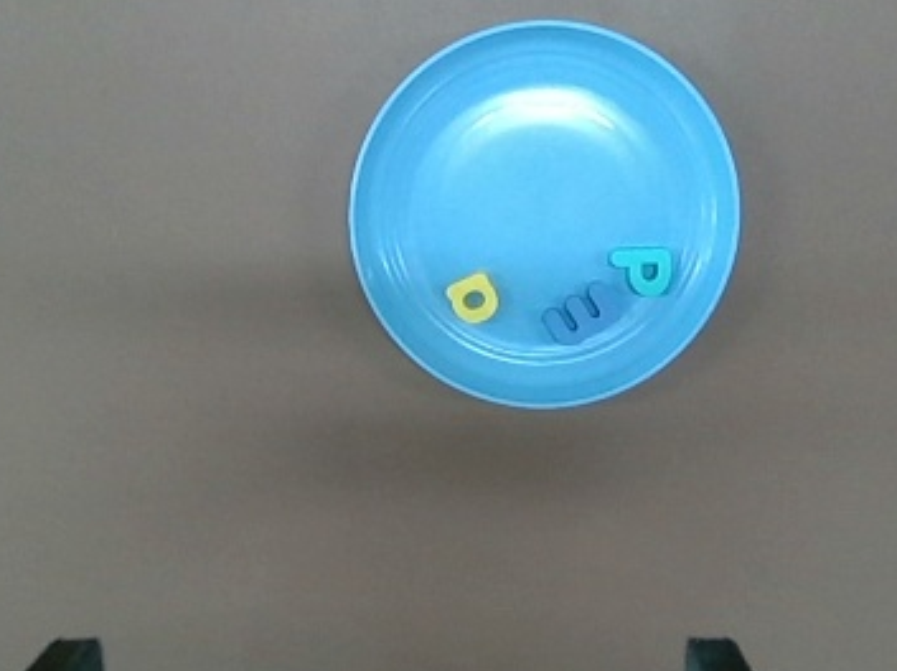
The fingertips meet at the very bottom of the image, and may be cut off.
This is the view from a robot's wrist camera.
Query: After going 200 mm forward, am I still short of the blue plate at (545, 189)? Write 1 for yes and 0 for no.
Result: 1
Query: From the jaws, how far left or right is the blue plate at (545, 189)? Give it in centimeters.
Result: 5.4 cm to the right, roughly.
